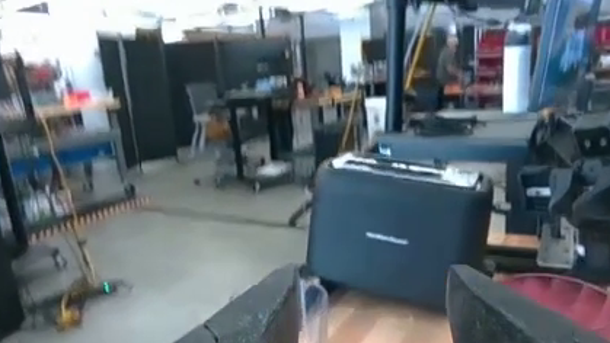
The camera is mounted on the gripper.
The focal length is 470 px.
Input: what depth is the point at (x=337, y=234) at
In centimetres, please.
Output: 65.1 cm.
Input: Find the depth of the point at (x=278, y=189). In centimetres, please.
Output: Approximately 503.8 cm.
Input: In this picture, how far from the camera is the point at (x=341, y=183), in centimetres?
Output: It's 63.6 cm away.
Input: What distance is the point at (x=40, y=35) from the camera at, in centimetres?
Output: It's roughly 497.4 cm from the lens.
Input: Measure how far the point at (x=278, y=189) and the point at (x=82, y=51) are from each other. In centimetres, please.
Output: Straight line: 254.8 cm.
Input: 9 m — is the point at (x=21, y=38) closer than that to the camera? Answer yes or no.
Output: Yes.
